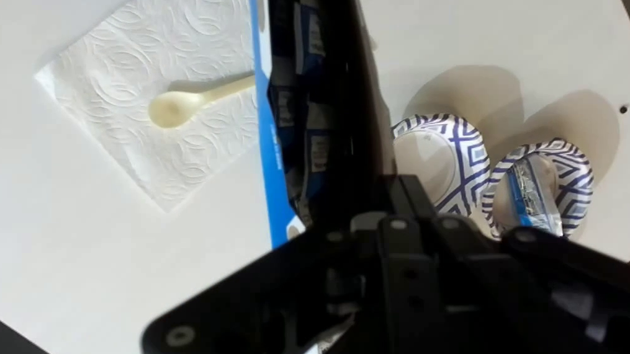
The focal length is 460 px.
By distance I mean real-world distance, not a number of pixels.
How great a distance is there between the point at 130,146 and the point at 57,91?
8.2 centimetres

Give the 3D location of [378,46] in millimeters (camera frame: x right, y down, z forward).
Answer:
(68, -140, 484)

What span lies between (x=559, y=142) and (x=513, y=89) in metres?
0.08

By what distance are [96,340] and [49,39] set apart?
0.33 meters

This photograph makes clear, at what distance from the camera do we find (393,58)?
491mm

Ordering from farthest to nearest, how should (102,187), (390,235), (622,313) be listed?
1. (102,187)
2. (390,235)
3. (622,313)

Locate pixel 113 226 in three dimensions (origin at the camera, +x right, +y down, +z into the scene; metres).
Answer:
(-0.213, 0.052, 0.484)

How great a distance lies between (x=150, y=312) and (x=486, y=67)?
0.48 meters

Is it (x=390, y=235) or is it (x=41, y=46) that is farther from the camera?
(x=41, y=46)

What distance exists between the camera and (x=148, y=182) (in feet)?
1.56

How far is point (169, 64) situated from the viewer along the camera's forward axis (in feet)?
1.46

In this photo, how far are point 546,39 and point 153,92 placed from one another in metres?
0.44

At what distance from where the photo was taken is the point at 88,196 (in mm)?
468

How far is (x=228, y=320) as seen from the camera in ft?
0.30

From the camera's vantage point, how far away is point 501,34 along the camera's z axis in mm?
509

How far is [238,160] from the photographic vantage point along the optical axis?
492 millimetres

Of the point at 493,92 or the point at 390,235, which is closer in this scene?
the point at 390,235

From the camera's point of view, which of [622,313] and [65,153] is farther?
[65,153]

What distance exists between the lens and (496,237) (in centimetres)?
59.6

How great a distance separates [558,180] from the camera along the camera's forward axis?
566mm

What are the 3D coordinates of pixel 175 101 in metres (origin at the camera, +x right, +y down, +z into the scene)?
(-0.140, -0.076, 0.452)

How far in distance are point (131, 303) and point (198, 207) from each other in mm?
136

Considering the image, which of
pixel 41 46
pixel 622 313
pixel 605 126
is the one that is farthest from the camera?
pixel 605 126
